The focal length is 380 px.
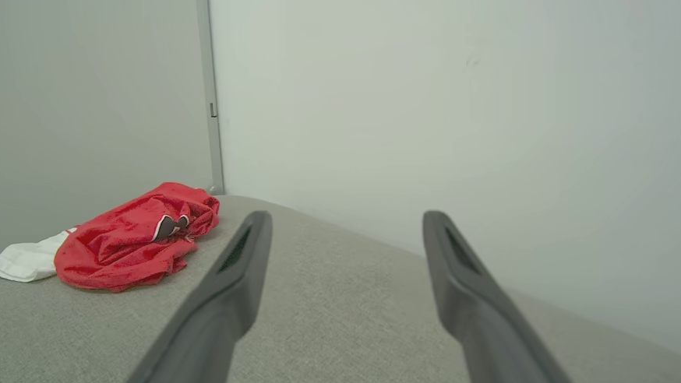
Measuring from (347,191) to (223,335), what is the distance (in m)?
0.700

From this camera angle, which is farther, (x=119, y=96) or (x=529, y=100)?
(x=119, y=96)

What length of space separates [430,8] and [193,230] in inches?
18.90

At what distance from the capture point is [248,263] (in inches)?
3.57

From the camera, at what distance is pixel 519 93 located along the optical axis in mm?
540

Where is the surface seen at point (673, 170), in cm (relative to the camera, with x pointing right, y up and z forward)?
(40.7, 2.6, 45.1)

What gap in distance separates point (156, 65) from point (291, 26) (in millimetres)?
318

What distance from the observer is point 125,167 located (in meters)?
0.835

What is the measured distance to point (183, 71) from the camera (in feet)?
2.911

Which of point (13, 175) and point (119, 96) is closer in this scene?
point (13, 175)

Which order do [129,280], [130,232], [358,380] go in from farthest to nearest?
[130,232], [129,280], [358,380]

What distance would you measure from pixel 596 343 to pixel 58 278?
553mm

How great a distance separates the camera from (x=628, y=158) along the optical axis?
0.476m

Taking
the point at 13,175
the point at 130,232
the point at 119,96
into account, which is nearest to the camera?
the point at 130,232

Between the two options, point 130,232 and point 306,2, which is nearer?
point 130,232

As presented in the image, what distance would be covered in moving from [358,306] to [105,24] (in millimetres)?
742

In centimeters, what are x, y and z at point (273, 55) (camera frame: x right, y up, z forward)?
(-14.3, 29.2, 82.0)

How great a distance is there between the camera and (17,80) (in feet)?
2.120

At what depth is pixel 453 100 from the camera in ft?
1.971

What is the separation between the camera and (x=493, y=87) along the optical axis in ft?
1.842

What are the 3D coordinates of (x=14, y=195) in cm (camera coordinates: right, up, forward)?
(-59.8, -0.6, 68.1)

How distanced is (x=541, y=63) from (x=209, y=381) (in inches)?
22.66

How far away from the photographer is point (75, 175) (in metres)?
0.757
